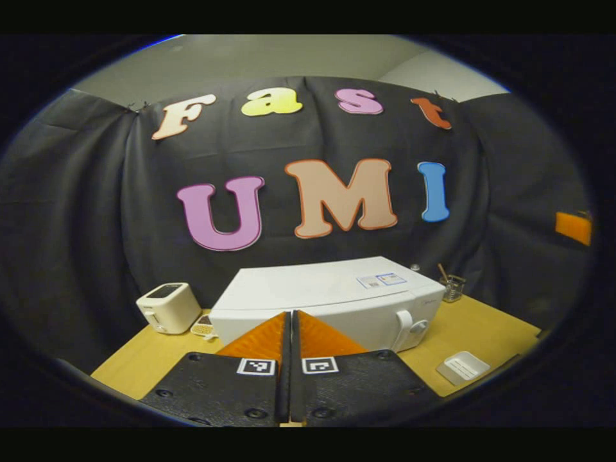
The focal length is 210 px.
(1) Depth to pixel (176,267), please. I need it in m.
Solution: Close to 0.600 meters.
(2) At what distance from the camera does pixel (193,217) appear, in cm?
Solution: It's roughly 58.8 centimeters from the lens.
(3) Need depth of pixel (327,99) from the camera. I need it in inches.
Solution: Around 23.3 inches.
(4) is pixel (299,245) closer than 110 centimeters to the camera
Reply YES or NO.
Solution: YES
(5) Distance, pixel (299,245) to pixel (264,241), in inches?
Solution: Around 4.4 inches, point to point.
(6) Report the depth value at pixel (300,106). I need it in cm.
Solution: Looks like 58.5 centimeters.
